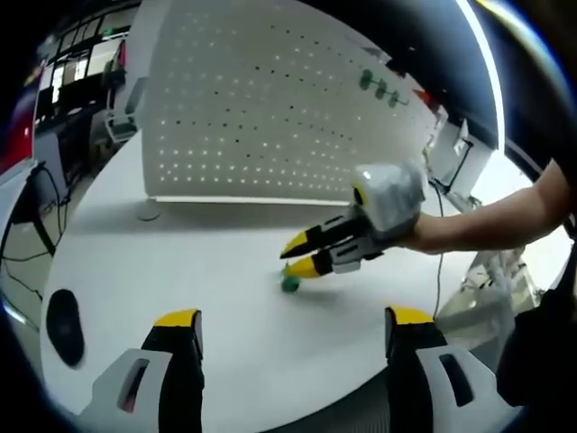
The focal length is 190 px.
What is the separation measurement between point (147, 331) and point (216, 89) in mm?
335

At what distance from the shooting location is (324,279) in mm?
297

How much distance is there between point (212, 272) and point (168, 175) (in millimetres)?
189

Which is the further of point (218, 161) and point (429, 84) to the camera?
point (429, 84)

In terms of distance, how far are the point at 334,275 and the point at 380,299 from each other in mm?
98

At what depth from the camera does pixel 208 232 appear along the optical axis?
29.6cm

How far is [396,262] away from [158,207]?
1.685ft

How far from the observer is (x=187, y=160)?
278mm

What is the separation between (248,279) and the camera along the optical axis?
0.839 ft

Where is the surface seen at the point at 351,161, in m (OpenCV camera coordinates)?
(0.138, -0.138, 0.419)

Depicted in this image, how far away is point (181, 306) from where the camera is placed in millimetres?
190

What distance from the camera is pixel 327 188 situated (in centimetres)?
45.3

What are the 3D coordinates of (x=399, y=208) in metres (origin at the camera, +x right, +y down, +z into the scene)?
(0.103, -0.012, 0.162)

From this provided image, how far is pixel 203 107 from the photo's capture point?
0.231m

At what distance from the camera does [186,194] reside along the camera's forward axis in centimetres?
32.0

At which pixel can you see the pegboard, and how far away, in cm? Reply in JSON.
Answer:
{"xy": [270, 99], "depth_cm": 26.3}

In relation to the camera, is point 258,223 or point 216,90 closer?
point 216,90

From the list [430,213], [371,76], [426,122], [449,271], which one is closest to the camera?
[371,76]
